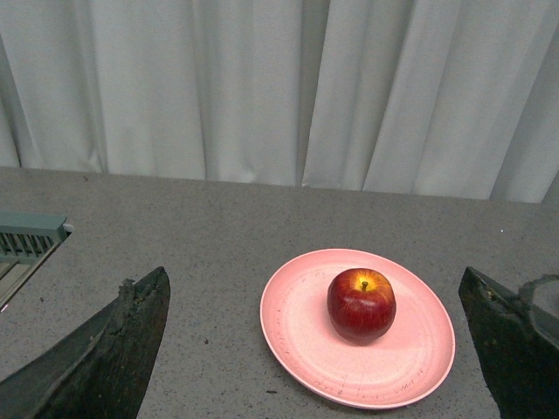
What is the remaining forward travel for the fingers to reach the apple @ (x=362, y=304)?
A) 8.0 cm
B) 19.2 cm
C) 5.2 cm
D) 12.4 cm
B
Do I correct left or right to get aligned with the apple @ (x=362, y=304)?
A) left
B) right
B
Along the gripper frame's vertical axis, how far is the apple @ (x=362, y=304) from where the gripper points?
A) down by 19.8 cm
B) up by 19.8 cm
A
